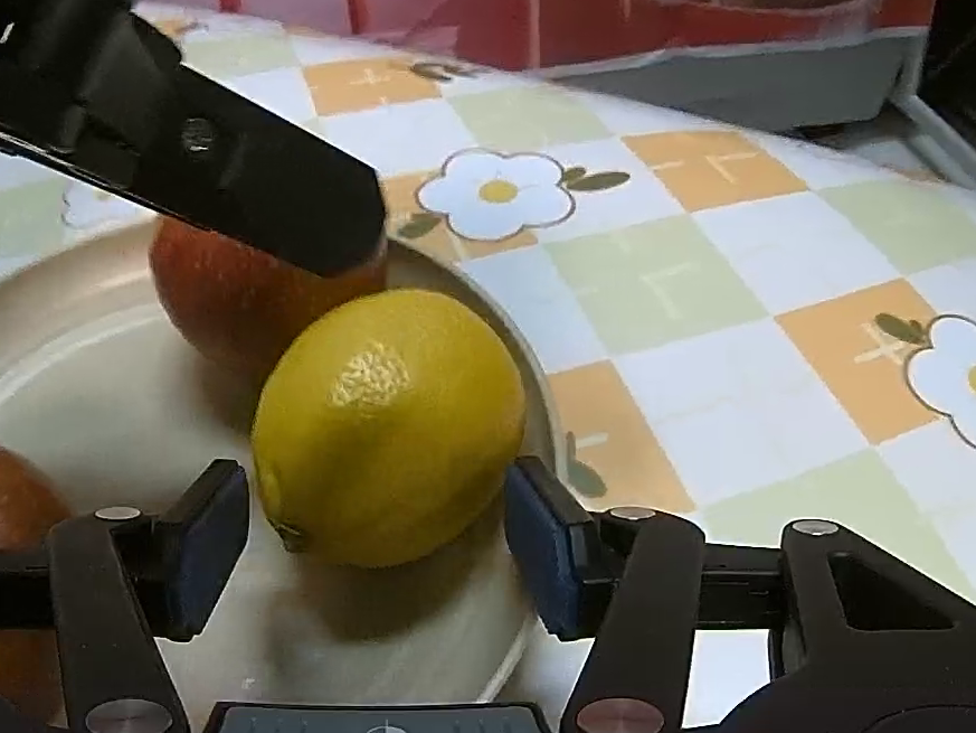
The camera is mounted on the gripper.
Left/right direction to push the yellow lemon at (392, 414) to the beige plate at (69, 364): left.
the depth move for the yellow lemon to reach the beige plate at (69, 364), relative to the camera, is farther
